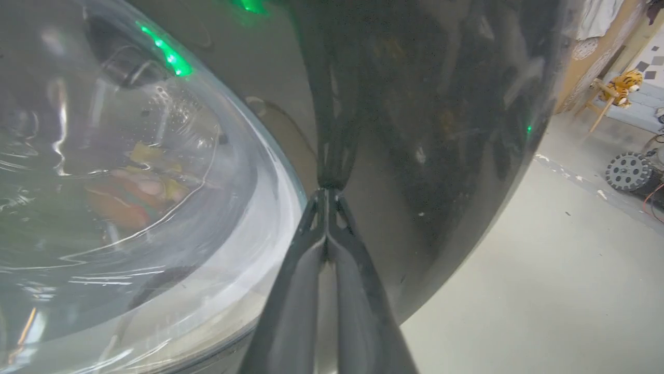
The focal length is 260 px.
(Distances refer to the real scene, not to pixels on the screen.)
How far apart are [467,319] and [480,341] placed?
5.5 centimetres

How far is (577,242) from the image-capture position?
0.971 m

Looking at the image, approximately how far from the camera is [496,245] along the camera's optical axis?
0.895 m

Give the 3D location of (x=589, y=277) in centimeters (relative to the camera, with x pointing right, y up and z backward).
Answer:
(91.7, -33.9, -84.2)

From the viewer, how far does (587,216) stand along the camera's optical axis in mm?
1122

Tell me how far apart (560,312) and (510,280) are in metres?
0.157

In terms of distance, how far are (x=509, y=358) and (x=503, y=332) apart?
0.065m

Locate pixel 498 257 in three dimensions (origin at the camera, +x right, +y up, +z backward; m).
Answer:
(0.582, -0.264, -0.854)

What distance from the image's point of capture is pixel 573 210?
114.4 cm

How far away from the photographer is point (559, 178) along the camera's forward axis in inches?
53.58

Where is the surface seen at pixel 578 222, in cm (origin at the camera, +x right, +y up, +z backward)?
(110.6, -18.5, -107.5)

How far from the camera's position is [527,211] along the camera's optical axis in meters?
1.080

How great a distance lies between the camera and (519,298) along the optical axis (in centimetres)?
73.7

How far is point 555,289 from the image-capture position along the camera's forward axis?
30.83 inches

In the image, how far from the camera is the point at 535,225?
1.017 meters
